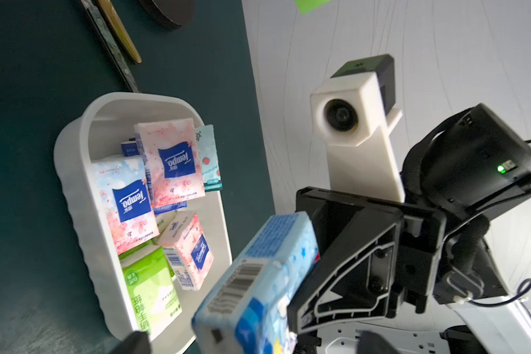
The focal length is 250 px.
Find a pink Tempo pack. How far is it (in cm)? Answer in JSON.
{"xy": [183, 241], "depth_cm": 26.3}
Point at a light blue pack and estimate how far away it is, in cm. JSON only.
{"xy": [240, 326], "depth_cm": 8.6}
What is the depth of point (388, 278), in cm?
15.2
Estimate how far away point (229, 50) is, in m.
0.495
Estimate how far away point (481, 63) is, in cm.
48.0
